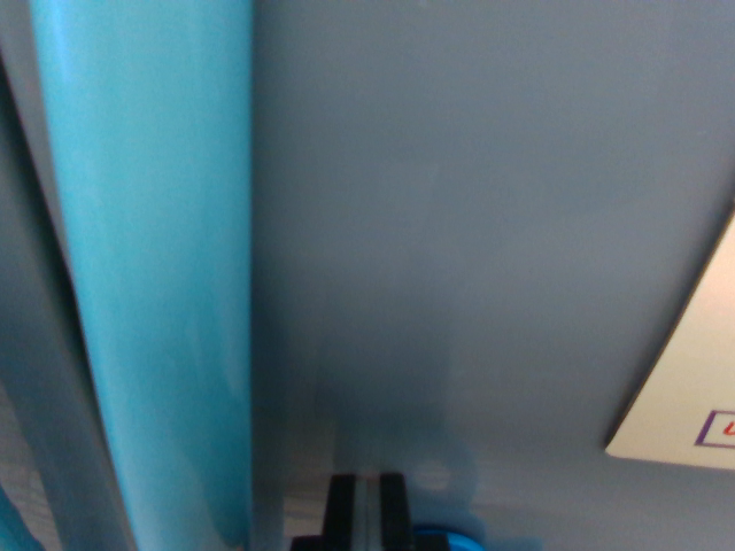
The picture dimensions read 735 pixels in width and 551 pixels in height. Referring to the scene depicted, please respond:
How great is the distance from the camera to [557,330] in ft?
0.441

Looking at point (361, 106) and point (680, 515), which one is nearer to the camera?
point (361, 106)

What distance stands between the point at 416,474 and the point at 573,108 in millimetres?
93

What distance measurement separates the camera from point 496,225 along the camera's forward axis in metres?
0.122

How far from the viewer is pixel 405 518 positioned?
12.4 cm

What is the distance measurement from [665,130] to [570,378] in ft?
0.177

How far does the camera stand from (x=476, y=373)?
14.3 centimetres

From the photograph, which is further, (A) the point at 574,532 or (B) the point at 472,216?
(A) the point at 574,532

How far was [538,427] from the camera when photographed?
0.497 feet

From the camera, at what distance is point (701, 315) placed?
13.0 centimetres

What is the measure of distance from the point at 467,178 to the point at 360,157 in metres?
0.018

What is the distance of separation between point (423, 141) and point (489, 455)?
7.8 centimetres

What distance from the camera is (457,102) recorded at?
0.358ft

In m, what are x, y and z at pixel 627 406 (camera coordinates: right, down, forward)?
(0.053, 0.026, 0.146)

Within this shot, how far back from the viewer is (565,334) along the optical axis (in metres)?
0.135

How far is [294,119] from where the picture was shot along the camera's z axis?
0.112 m

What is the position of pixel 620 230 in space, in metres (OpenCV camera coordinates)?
(0.043, -0.009, 0.121)

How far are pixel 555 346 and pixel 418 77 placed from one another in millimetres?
60

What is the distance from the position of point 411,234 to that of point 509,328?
0.028 metres

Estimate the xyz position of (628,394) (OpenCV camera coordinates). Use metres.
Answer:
(0.052, 0.023, 0.144)

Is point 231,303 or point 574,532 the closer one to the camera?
point 231,303
